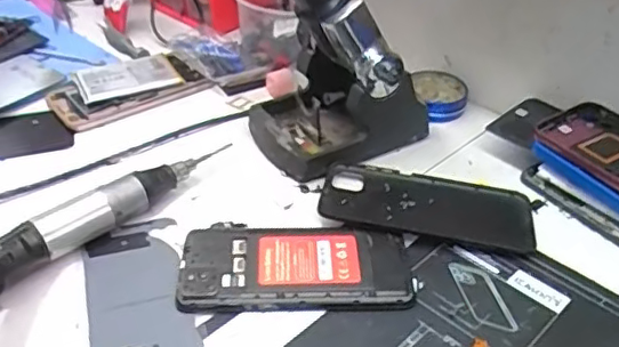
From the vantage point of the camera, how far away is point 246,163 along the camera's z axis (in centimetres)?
57.5

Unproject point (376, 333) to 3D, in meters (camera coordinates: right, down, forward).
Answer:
(0.042, 0.101, 0.411)

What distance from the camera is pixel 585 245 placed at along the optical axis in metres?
0.488

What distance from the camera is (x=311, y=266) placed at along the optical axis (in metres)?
0.447

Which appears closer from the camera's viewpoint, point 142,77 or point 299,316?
point 299,316

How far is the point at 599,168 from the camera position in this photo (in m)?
0.491

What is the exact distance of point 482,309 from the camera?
1.418 ft

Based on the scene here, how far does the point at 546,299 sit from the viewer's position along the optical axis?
0.442 meters

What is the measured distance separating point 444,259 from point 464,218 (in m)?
0.045

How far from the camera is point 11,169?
1.848 ft

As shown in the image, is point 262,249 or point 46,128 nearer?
point 262,249

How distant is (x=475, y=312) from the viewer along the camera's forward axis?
0.431 metres

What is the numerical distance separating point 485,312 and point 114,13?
21.17 inches

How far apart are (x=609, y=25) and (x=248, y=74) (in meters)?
0.332

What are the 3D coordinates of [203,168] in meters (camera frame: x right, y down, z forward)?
(-0.087, -0.004, 0.542)

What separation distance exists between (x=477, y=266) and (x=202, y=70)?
13.55 inches

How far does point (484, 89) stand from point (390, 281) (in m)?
0.267

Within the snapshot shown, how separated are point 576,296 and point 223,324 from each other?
23.8 cm

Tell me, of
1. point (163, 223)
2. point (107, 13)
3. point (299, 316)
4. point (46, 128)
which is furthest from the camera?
point (107, 13)

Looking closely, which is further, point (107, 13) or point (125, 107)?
point (107, 13)

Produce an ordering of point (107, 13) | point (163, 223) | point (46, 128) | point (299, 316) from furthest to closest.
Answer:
point (107, 13) → point (46, 128) → point (163, 223) → point (299, 316)

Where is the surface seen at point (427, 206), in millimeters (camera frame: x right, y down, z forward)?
(92, 25, 510)

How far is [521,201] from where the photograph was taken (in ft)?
1.705
